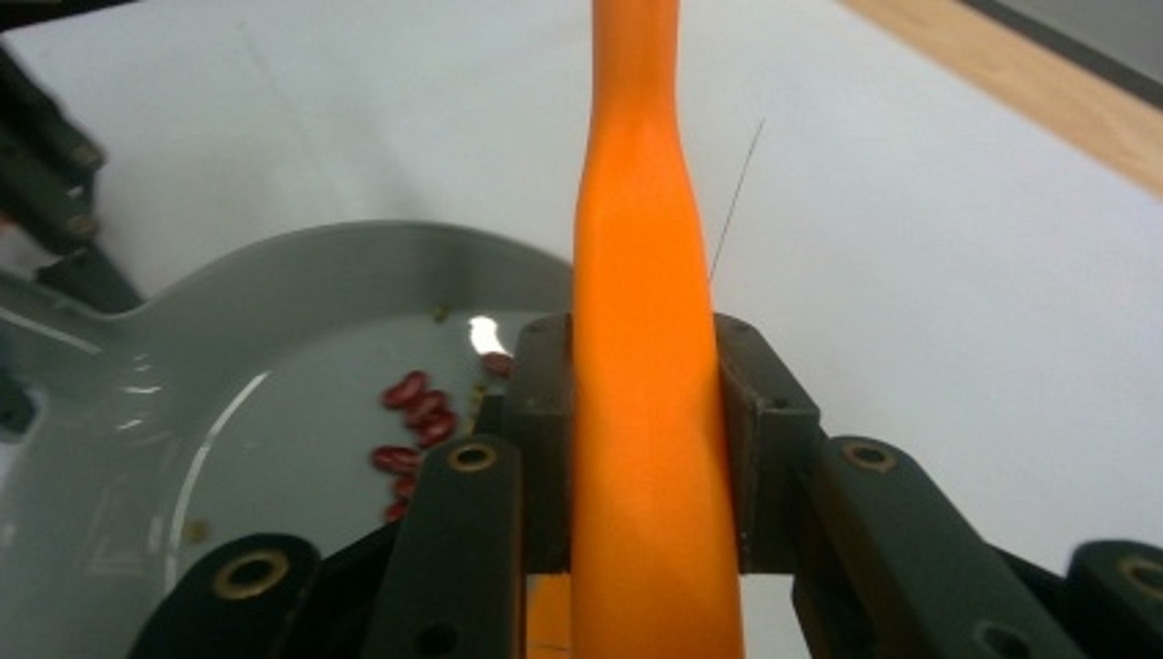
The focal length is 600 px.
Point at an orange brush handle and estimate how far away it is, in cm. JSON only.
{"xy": [656, 572], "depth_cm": 7.5}
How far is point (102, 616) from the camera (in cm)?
16.7
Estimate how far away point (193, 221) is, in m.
0.247
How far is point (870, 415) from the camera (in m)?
0.200
